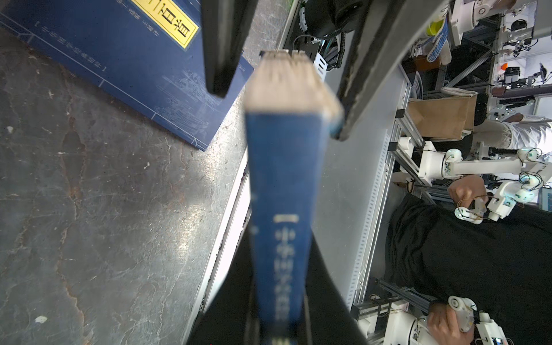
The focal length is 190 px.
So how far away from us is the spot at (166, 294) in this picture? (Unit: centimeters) Depth: 24.5 centimeters.
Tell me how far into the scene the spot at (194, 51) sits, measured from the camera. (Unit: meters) 0.229 meters from the camera.
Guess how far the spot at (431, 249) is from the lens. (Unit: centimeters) Its depth is about 78.9 centimeters.
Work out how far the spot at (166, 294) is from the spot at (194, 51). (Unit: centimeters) roughly 28.5 centimeters
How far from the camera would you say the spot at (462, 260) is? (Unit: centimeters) The spot at (462, 260) sits about 75.4 centimeters away.
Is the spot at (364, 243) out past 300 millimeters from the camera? Yes.
